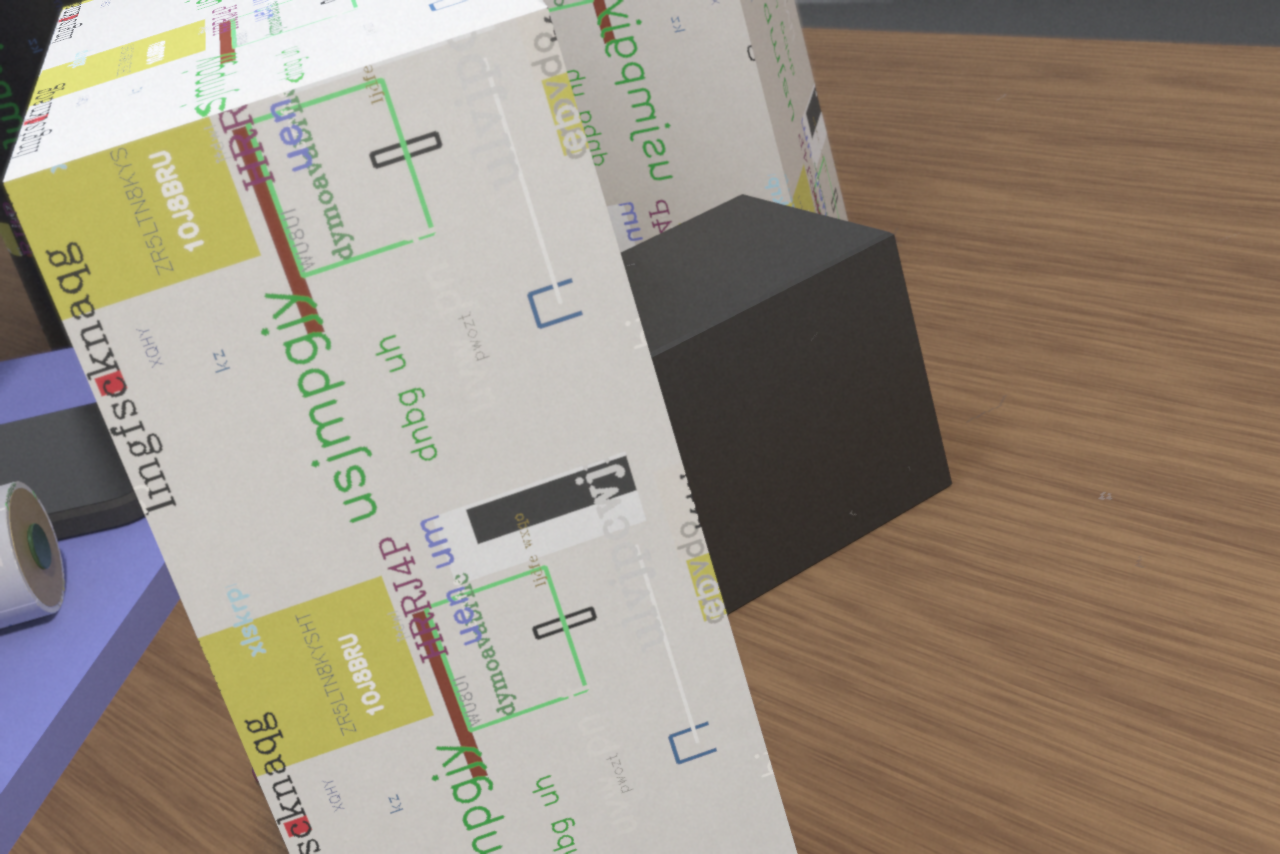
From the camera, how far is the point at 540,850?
0.240 m

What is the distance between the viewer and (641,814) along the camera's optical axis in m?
0.240

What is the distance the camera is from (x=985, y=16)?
3937mm

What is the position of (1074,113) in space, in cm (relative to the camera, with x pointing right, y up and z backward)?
(13.8, 10.0, -64.5)

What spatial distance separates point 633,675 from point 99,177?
8.2cm

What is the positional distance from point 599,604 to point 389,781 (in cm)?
3.2

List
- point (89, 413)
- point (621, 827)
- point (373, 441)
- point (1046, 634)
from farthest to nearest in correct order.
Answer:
point (89, 413), point (1046, 634), point (621, 827), point (373, 441)

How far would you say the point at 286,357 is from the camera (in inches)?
8.30

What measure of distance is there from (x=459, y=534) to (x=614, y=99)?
31.2cm

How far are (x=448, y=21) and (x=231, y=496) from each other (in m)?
0.055

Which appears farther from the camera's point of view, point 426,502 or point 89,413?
point 89,413

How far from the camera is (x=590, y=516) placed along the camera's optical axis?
0.736 feet

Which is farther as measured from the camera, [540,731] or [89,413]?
[89,413]

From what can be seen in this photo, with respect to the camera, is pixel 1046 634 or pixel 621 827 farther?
pixel 1046 634

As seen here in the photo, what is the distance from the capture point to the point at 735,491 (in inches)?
16.54

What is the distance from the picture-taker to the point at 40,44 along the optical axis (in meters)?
0.639

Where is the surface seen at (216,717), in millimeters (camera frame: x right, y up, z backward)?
(-93, -64, -448)

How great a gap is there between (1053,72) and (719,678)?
1.617ft

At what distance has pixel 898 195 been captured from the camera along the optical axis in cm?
62.2

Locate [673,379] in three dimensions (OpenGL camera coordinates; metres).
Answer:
(0.007, 0.009, -0.405)

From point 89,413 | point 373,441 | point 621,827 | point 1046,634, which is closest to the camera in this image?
point 373,441

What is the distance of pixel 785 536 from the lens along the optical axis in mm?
430
